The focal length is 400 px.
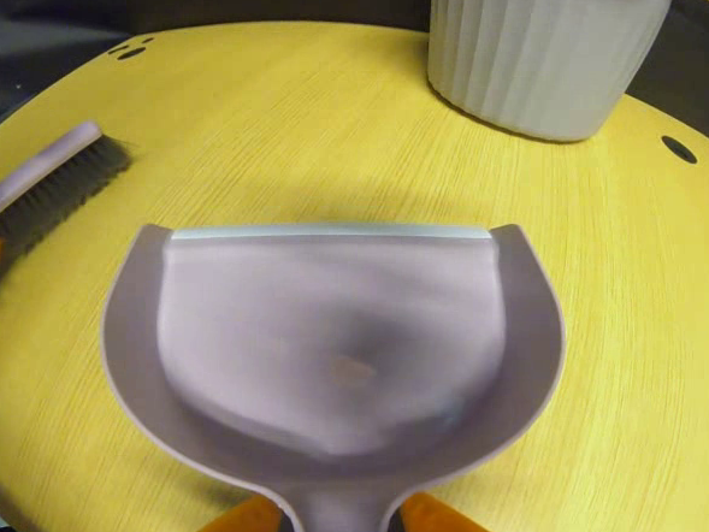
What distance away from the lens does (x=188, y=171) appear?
28.1 cm

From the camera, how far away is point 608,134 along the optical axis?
0.338 meters

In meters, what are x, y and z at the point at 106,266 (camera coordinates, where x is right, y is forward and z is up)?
(-0.175, 0.233, 0.006)

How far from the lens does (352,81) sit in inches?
14.03

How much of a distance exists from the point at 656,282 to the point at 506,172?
0.157 m

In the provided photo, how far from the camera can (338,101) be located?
334mm

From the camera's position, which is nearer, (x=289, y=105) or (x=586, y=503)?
(x=586, y=503)

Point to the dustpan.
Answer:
(332, 347)

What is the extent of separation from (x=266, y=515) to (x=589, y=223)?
0.301 m

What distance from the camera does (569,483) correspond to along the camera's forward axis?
15.8 centimetres

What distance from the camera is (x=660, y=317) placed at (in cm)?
21.7

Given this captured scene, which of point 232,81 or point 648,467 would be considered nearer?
point 648,467

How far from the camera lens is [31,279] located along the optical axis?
0.744 feet

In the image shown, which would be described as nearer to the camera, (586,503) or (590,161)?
(586,503)

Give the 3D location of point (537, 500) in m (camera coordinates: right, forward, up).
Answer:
(0.103, 0.154, -0.139)

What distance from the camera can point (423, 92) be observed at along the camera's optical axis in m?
0.347

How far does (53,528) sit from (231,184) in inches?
12.10

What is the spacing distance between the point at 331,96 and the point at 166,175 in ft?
0.567
